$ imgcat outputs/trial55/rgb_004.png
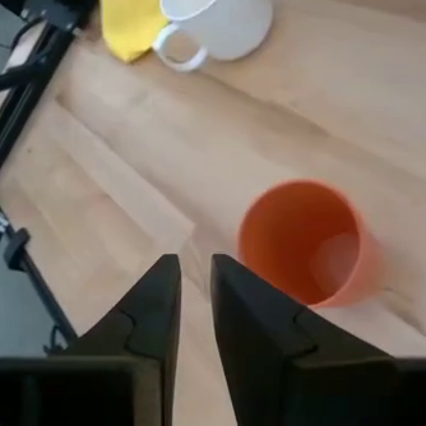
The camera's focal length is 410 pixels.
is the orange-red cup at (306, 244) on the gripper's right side Yes.
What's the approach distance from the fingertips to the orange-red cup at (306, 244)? I'd say 19.6 cm.
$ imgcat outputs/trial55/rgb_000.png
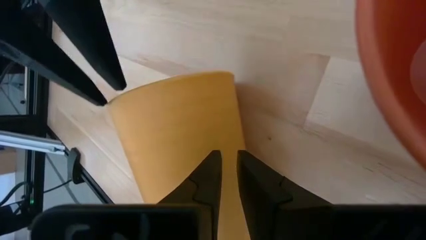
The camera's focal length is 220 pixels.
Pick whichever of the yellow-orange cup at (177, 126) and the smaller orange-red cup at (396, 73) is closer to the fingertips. It would be the yellow-orange cup.
